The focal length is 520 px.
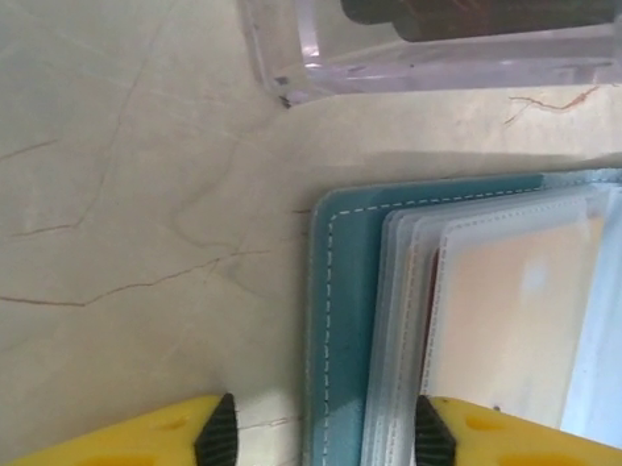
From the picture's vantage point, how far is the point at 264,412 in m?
0.098

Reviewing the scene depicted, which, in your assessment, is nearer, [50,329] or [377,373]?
[50,329]

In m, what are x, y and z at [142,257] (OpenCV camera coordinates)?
(-0.025, 0.004, 0.078)

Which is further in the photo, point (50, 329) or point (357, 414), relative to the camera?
point (357, 414)

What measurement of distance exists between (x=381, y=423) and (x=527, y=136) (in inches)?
2.69

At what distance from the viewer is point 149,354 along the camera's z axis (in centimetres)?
8.4

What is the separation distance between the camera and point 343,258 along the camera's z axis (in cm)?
9.0

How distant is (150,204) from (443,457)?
0.187ft

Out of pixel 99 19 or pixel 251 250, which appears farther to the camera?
pixel 251 250

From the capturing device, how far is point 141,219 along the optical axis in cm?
7.7

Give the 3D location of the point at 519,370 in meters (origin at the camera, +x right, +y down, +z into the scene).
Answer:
(0.047, 0.031, 0.115)

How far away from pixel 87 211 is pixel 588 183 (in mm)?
111

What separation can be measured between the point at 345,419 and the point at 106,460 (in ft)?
0.151

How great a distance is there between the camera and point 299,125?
0.085 metres

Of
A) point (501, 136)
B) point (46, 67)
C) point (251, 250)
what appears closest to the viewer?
point (46, 67)

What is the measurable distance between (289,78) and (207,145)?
0.055 ft

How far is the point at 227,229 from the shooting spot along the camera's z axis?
84 mm

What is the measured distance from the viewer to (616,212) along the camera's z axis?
12.5 centimetres

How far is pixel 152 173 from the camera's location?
75 mm

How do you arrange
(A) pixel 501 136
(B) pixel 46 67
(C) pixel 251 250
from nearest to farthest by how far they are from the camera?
(B) pixel 46 67, (C) pixel 251 250, (A) pixel 501 136

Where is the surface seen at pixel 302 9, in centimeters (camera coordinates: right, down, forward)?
(-0.1, -3.4, 7.9)

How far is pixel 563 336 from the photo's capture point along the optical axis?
0.122 metres

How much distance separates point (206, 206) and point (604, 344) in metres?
0.120
